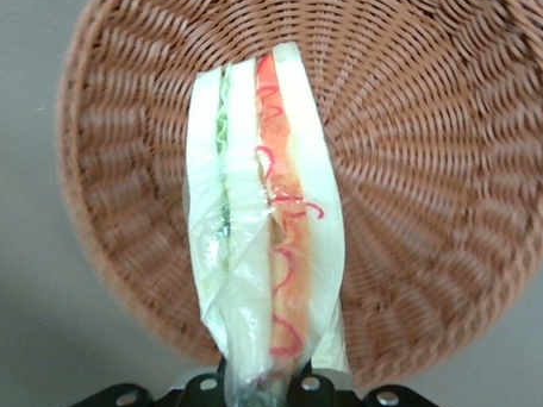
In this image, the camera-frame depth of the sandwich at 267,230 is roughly 168 mm.
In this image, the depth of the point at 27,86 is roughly 332 mm.
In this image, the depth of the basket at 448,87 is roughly 277 mm.
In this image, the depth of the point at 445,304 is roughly 277 mm.
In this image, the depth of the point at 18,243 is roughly 354 mm.
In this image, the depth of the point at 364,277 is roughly 309 mm.
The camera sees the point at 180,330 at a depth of 295 mm.
